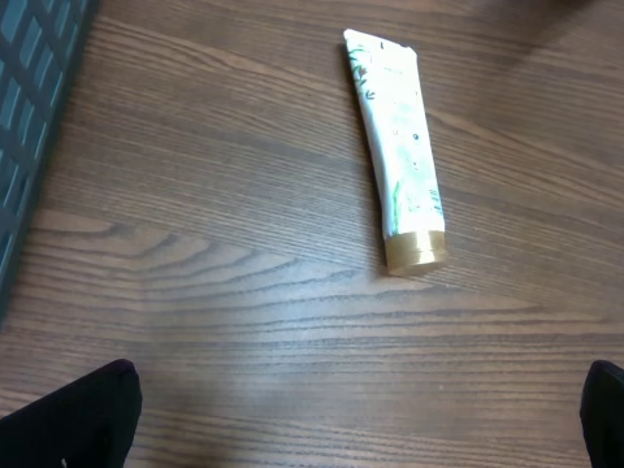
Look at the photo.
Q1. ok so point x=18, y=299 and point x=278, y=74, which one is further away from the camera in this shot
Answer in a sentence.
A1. Of point x=18, y=299 and point x=278, y=74, the more remote from the camera is point x=278, y=74.

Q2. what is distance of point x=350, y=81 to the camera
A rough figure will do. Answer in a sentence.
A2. From the viewpoint of this photo, point x=350, y=81 is 38cm away.

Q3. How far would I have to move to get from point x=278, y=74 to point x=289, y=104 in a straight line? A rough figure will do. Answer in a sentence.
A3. A string stretched from point x=278, y=74 to point x=289, y=104 would measure 3cm.

